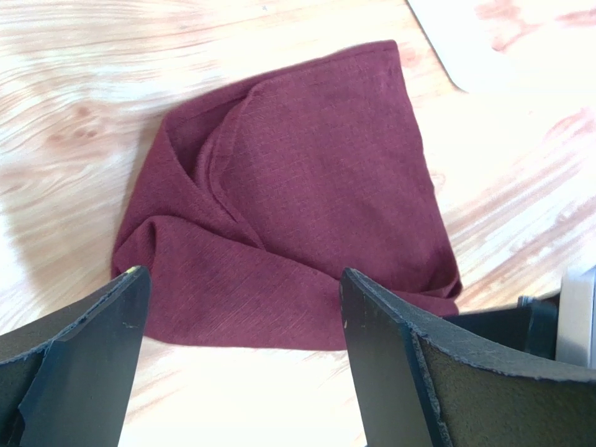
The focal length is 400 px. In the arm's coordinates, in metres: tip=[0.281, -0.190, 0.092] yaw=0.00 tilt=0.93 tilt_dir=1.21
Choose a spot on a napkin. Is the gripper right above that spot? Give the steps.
Napkin: at (310, 186)
Spot straight below the gripper: (185, 258)
Error right in the image: about 0.086 m
Error up in the image: about 0.042 m
Image right, in the arm's axes = (cos(yaw), sin(yaw)) = (cos(0.00), sin(0.00)) = (1.000, 0.000)
Image up, in the arm's axes = (-sin(yaw), cos(yaw)) = (0.000, 1.000)
Move = error right * image right + error up * image up = 0.086 * (1.000, 0.000) + 0.042 * (0.000, 1.000) = (0.086, 0.042) m
New position = tip + move = (0.281, -0.190) + (0.086, 0.042) = (0.367, -0.148) m
Distance to move = sqrt(0.086^2 + 0.042^2) = 0.096 m
Lined up (within 0.02 m)? 0.096 >= 0.02, so no
